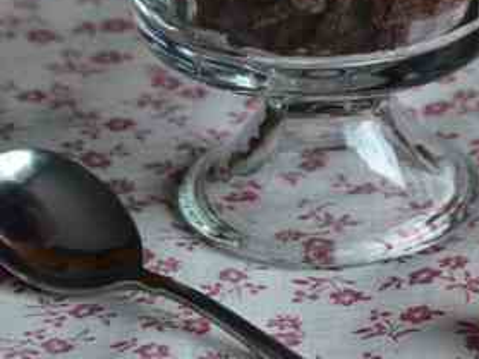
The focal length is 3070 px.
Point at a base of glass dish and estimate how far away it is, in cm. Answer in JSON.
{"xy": [330, 188], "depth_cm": 67.2}
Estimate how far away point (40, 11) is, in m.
0.75
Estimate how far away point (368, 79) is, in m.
0.63
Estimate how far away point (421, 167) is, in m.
0.68
